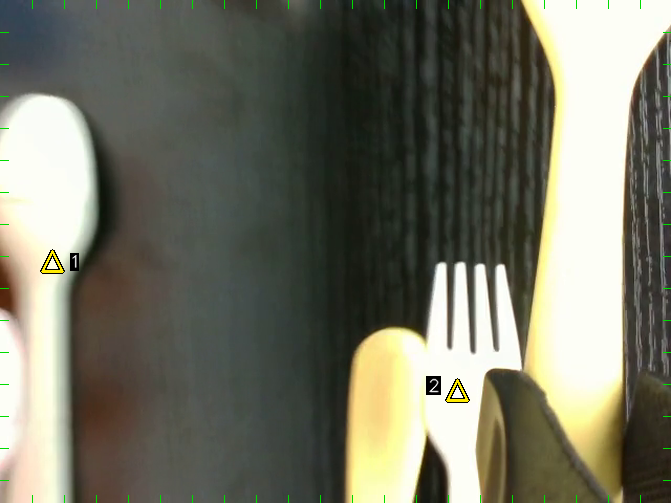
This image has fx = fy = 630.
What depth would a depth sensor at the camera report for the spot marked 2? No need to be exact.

195 millimetres, roughly.

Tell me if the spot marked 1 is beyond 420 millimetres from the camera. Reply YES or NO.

NO

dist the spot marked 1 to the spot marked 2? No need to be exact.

Around 178 millimetres.

